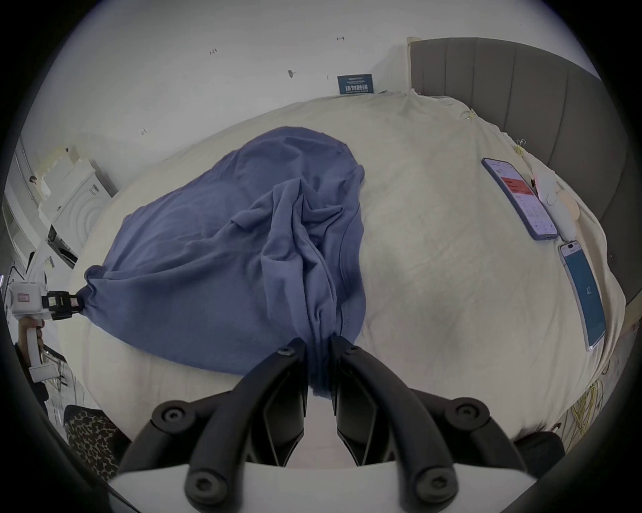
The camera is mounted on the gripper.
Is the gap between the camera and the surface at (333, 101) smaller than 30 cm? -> No.
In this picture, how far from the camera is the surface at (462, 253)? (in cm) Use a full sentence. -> Along the camera's viewing axis, the surface at (462, 253) is 15.2 cm out.
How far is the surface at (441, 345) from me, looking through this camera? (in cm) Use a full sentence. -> Seen from the camera, the surface at (441, 345) lies at a depth of 11.7 cm.
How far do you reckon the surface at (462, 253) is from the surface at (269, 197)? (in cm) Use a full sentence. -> The surface at (462, 253) and the surface at (269, 197) are 20.7 cm apart.
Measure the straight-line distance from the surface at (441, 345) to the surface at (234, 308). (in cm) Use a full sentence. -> Between the surface at (441, 345) and the surface at (234, 308), the distance is 17.9 cm.
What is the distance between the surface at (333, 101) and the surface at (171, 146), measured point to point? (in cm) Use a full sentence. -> The straight-line distance between the surface at (333, 101) and the surface at (171, 146) is 100.8 cm.
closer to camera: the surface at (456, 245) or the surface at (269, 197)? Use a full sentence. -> When the surface at (456, 245) and the surface at (269, 197) are compared by distance to the camera, the closer is the surface at (456, 245).
